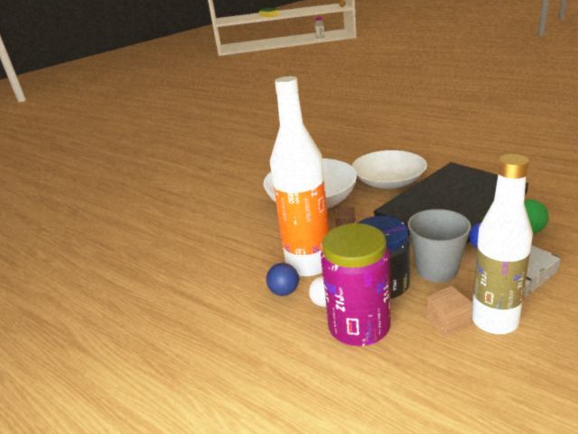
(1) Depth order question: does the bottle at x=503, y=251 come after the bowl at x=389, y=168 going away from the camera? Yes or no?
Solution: no
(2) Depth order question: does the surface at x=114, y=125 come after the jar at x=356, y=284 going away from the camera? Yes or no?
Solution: yes
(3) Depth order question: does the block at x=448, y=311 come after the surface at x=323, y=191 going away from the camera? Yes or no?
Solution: no
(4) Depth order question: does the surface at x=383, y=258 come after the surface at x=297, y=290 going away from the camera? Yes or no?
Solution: no
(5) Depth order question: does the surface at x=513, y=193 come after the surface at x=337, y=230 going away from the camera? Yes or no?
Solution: no
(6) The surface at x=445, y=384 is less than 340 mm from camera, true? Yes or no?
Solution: no
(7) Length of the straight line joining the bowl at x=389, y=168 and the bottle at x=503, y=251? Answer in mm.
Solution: 516
